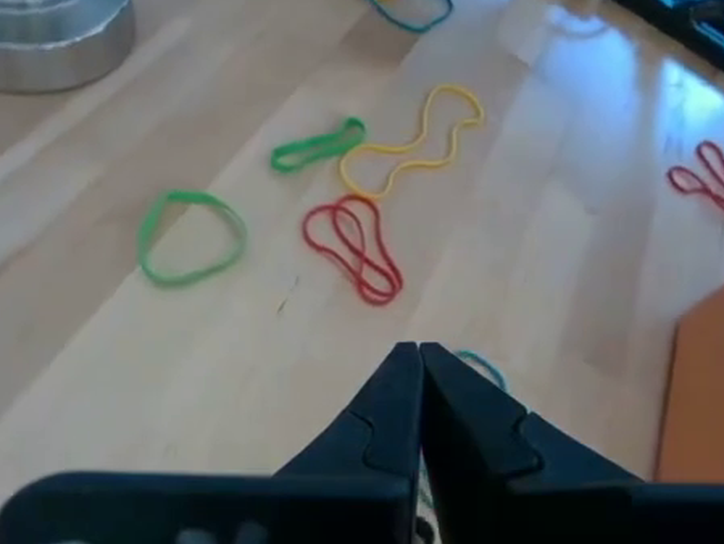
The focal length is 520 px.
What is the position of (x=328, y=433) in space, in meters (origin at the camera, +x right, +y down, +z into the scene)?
(-0.004, 0.021, 0.067)

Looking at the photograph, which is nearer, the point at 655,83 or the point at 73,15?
the point at 73,15

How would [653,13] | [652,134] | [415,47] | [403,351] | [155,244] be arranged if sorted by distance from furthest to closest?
[653,13] > [652,134] > [415,47] > [155,244] > [403,351]

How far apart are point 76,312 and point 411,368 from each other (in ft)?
0.703

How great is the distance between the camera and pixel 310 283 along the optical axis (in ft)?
0.969

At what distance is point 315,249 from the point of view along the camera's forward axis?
1.004ft

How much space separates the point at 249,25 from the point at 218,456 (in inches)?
11.57

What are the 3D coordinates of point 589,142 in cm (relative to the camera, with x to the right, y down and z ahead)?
(19.0, -10.8, 43.9)

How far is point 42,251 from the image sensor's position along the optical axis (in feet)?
0.837

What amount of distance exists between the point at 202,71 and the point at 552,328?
11.09 inches

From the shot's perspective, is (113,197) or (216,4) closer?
(113,197)

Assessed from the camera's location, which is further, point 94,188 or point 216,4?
point 216,4

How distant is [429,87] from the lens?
0.405 m

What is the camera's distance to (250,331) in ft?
0.891

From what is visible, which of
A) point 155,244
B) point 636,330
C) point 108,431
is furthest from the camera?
point 636,330

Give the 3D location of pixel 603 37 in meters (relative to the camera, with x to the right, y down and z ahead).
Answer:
(0.242, -0.234, 0.525)

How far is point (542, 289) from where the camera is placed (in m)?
0.350

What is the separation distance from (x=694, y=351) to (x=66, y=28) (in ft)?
1.375

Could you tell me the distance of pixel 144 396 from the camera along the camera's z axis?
9.48 inches

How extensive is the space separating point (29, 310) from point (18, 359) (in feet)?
0.078

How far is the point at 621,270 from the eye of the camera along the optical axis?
38.3cm

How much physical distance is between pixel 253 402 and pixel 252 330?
0.038 meters

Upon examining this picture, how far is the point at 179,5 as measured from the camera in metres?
0.358
